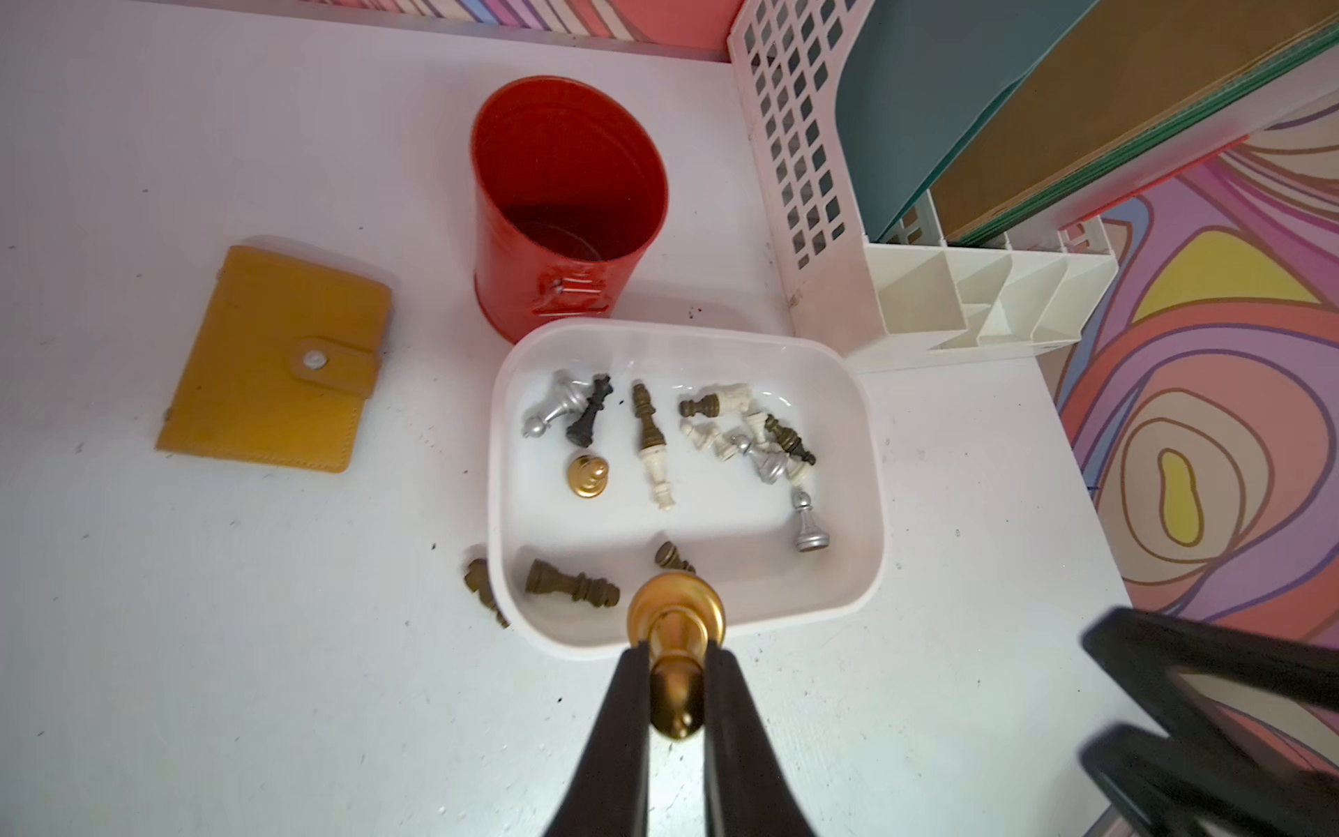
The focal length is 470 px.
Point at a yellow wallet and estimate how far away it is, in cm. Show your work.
Pixel: (276, 354)
Endpoints: (249, 463), (318, 262)
Size in the image = √((318 − 249)² + (463 − 262)²) = 213 px
True size ≈ 10.6 cm
Depth = focal length × true size ÷ size in the image = 470 × 10.6 ÷ 213 = 23.4 cm
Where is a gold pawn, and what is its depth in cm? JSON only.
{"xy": [676, 615], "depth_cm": 10.7}
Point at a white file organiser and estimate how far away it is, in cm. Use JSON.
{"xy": [798, 146], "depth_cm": 40.1}
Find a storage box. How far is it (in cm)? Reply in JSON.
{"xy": [865, 450], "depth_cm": 33.2}
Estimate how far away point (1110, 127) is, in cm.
30.2
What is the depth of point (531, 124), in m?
0.24
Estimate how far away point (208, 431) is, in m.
0.23
